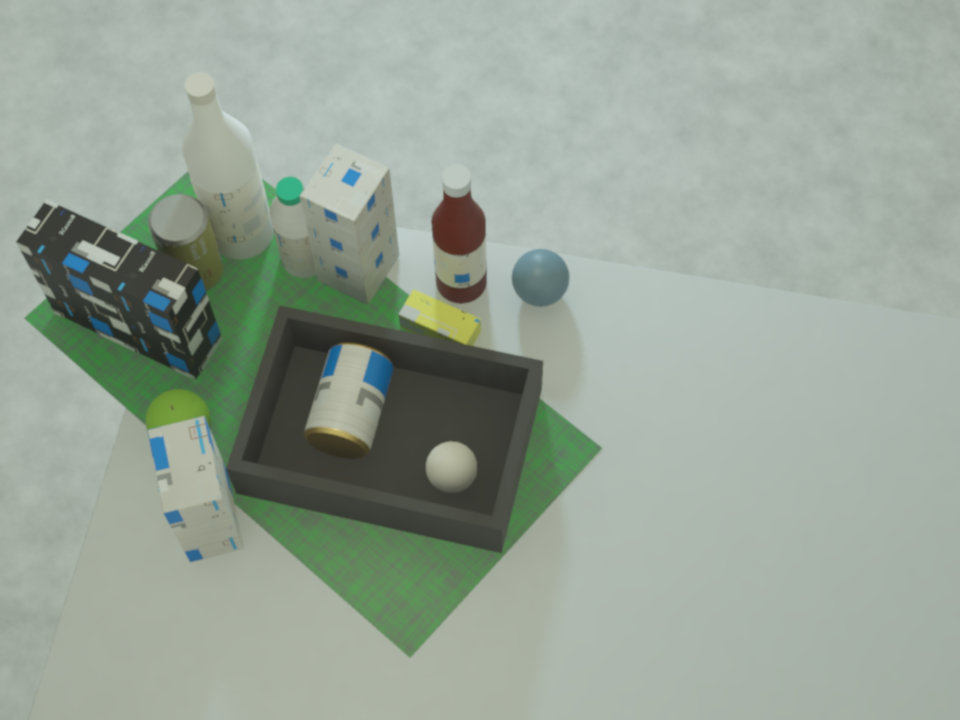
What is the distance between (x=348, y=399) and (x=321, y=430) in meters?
0.04

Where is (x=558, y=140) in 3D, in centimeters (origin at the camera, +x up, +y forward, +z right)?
(39.6, 295.0, 14.2)

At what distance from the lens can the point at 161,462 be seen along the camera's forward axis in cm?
164.7

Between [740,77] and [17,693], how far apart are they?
1651mm

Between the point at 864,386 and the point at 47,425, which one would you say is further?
the point at 47,425

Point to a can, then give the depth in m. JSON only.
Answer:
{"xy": [187, 235], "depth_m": 1.797}

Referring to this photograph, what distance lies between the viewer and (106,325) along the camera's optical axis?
1840mm

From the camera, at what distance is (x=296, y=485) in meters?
1.72

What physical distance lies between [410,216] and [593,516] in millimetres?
1208

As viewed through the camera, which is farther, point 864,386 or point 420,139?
point 420,139

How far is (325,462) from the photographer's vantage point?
180.8 cm

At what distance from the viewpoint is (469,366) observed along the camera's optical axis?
1.81m

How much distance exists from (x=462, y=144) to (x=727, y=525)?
1338 mm

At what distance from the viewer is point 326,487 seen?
1.72m

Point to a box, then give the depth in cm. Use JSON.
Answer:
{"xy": [195, 489], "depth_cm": 163.4}

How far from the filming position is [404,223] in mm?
2880

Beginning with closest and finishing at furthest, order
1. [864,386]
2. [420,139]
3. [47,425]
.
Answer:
1. [864,386]
2. [47,425]
3. [420,139]

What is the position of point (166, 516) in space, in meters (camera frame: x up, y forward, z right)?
(-0.156, 1.632, -0.313)

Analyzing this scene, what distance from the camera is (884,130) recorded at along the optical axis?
2950 mm
